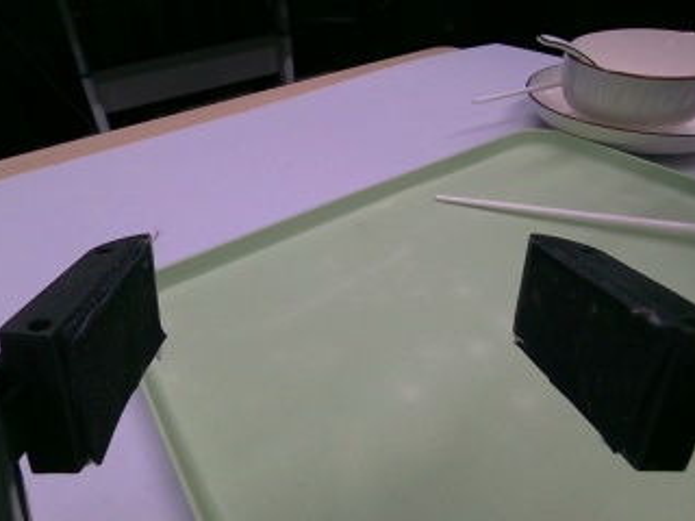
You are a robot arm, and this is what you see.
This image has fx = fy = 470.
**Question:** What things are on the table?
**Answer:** There is a green tray, thin pale sticks, and a bowl on a saucer with a utensil in it.

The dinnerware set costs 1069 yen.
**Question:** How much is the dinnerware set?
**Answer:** 1069 yen

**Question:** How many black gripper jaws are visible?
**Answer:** Two

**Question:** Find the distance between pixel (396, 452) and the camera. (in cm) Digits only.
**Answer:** 20.1

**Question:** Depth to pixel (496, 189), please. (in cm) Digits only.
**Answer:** 36.5

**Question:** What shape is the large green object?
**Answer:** Rectangular with rounded corners

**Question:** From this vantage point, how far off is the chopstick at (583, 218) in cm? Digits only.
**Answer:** 33.3

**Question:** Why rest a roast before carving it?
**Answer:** Resting helps the meat hold on to its juices when it is cut.

